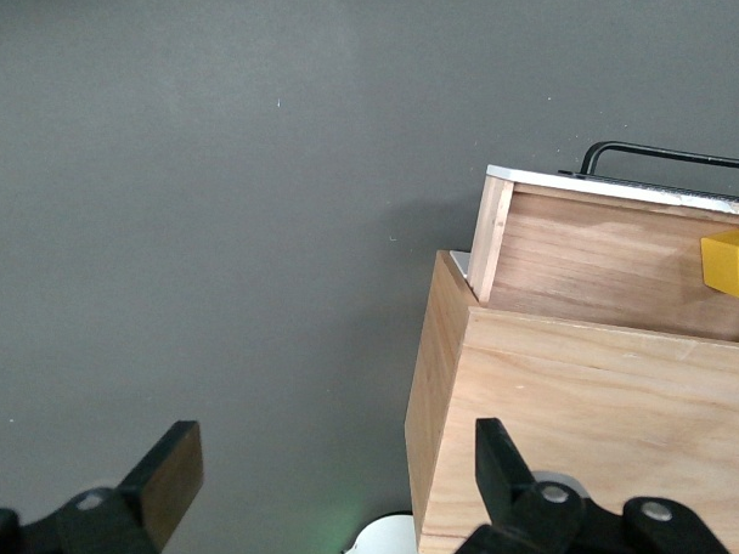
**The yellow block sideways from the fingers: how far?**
33.0 cm right

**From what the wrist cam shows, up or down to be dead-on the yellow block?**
up

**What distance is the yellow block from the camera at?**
approx. 41.9 cm

